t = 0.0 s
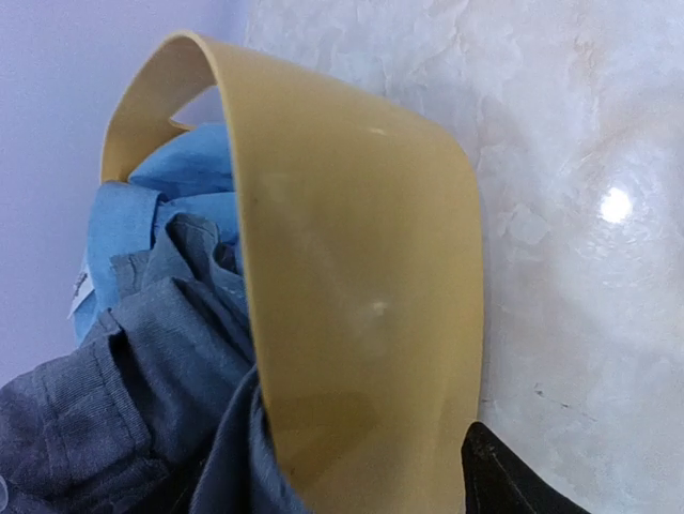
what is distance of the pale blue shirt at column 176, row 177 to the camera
18.9 cm

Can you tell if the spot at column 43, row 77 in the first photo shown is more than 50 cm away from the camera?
No

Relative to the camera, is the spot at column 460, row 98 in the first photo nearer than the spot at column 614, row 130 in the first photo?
No

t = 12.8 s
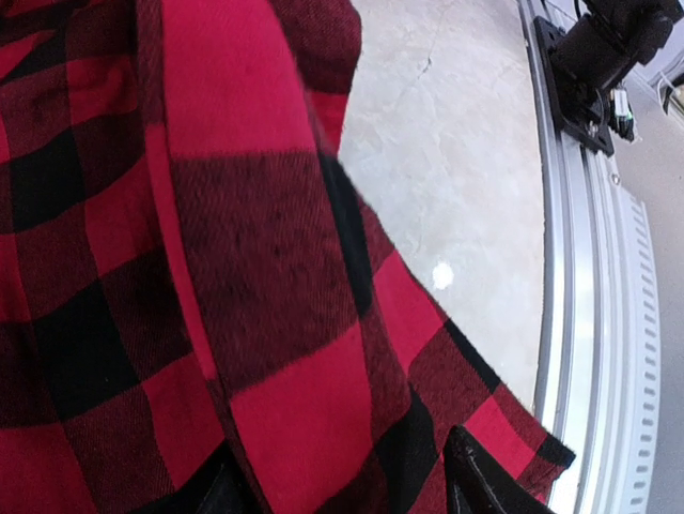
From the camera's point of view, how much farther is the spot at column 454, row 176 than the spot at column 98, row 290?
7.9 cm

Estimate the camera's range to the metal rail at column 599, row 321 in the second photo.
19.5 cm

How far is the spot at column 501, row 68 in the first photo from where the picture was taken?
13.4 cm

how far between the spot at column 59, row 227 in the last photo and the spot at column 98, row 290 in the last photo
3.5 cm

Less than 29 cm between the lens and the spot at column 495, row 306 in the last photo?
Yes

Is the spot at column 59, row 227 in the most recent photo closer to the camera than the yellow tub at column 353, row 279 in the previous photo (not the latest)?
No

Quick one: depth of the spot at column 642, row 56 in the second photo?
21.5 cm

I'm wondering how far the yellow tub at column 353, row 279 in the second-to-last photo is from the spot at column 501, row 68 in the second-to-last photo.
11.4 cm

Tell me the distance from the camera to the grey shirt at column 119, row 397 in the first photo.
9.3 cm

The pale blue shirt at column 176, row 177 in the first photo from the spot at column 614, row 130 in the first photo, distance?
20.5 cm

